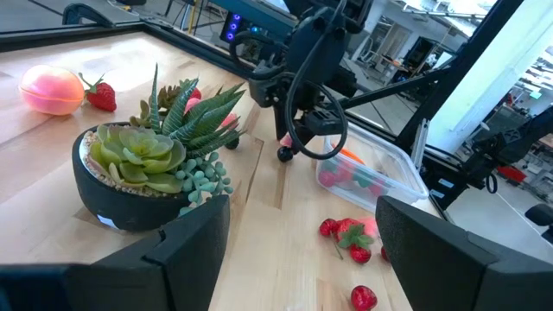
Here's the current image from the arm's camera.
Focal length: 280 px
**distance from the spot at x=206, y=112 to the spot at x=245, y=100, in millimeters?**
352 millimeters

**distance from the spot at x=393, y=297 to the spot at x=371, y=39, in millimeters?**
3753 millimeters

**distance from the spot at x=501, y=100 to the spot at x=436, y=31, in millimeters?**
1161 millimeters

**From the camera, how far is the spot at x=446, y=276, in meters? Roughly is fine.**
0.07 meters

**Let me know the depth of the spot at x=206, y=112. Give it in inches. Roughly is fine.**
8 inches

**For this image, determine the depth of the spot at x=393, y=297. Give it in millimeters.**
295 millimeters

